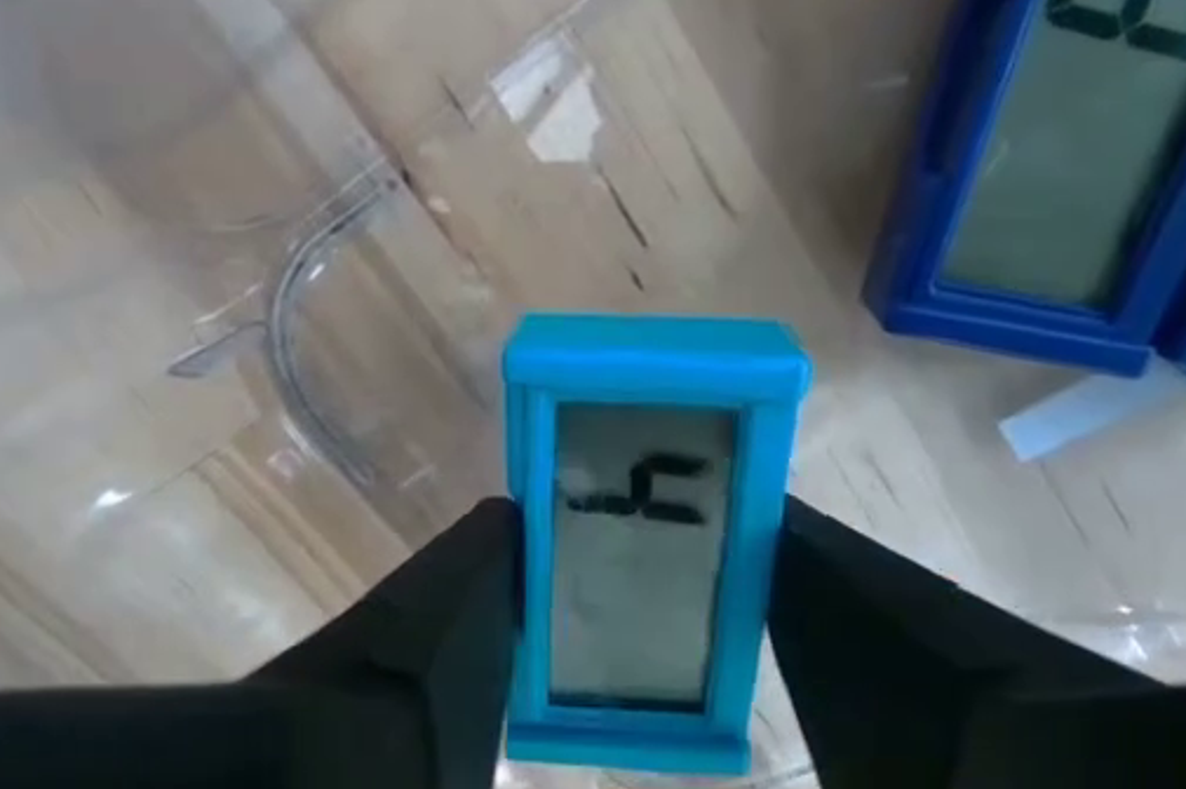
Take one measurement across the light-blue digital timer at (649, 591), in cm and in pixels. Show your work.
Physical size ~ 6.1 cm
Opposite edges: (643, 768), (659, 317)
Size in pixels = sqrt((659 - 643)**2 + (768 - 317)**2) = 451 px
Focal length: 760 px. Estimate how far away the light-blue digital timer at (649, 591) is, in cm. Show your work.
Distance from the camera = focal length * physical size / size in pixels = 760 * 6.1 / 451 = 10.3 cm
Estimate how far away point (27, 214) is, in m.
0.121
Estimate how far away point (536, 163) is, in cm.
11.2
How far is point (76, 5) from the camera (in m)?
0.106
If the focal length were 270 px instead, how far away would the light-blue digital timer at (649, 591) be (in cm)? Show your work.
Distance from the camera = focal length * physical size / size in pixels = 270 * 6.1 / 451 = 3.7 cm
